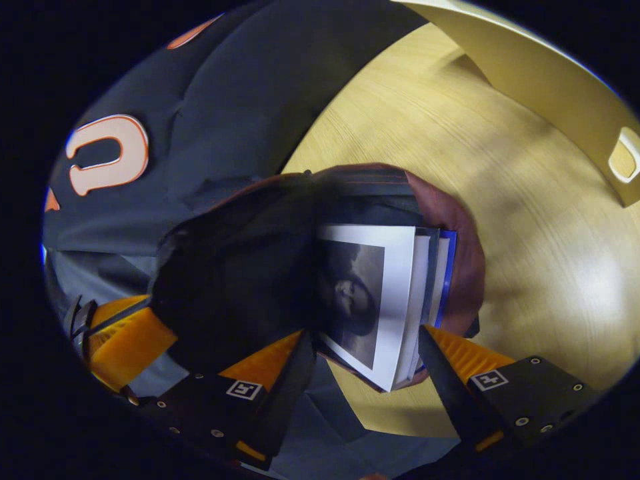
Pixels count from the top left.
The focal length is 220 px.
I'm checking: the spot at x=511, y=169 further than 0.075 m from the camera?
yes
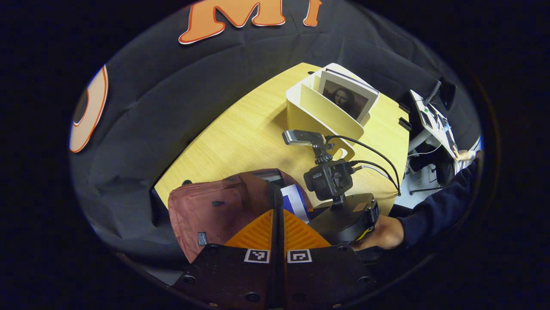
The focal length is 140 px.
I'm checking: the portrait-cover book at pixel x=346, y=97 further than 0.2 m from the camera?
yes
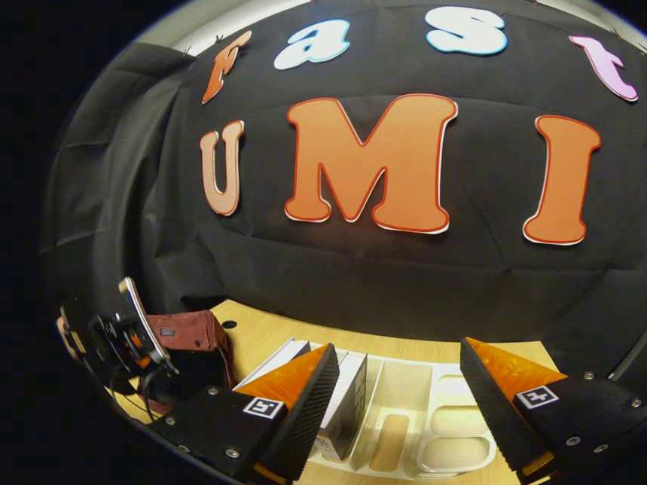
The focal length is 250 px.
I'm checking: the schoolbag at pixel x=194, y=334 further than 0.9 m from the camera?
no
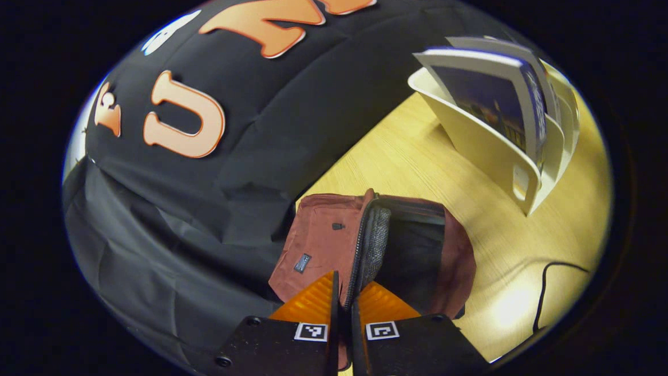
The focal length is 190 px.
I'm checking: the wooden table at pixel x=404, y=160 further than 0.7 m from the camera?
no
